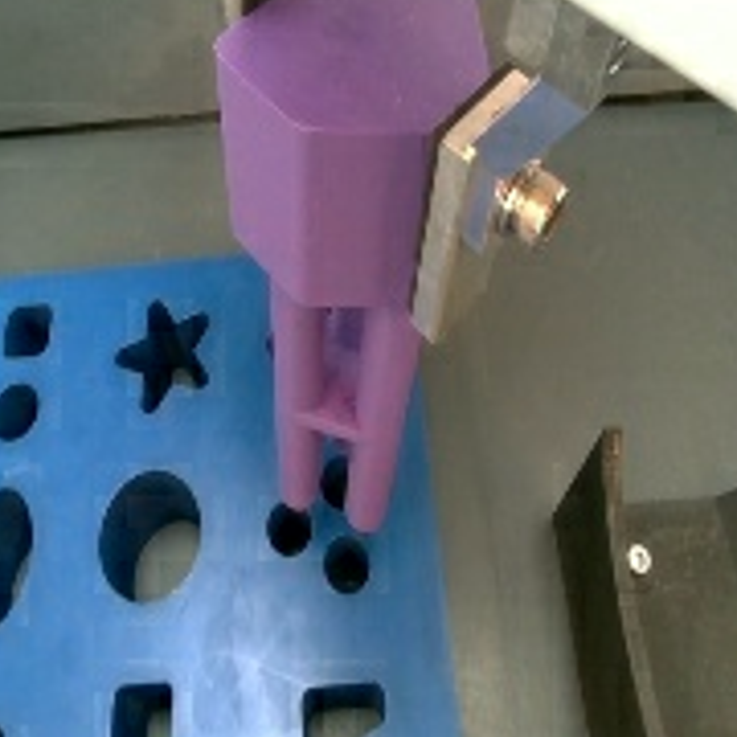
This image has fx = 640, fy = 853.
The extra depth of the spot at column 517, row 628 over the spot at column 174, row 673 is 6 cm.
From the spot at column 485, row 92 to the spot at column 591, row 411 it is 25 cm.
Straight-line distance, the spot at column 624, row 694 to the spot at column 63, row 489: 24 cm.
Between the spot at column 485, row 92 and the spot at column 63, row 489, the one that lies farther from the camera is the spot at column 63, row 489.
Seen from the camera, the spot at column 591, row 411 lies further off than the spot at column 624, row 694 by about 10 cm.
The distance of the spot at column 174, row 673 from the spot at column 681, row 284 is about 31 cm.
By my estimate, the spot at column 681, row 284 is 38 cm from the camera.
